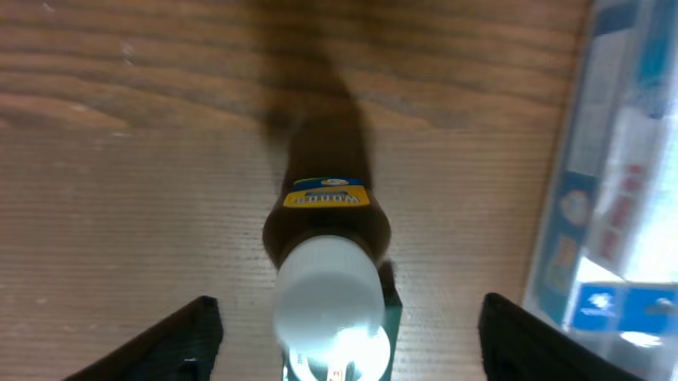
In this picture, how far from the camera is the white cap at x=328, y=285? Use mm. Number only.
86
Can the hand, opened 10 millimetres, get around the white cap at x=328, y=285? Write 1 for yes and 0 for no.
0
